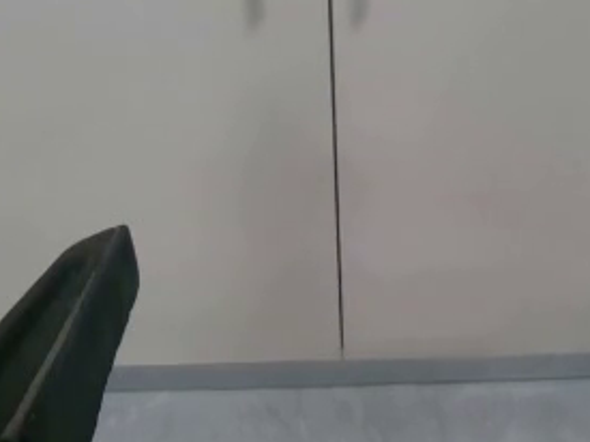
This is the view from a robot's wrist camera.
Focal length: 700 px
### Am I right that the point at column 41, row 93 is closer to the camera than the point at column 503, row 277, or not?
yes

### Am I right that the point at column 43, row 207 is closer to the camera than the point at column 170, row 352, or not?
yes

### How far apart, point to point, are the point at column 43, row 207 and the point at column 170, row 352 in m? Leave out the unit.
0.237

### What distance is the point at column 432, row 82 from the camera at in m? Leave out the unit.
0.623

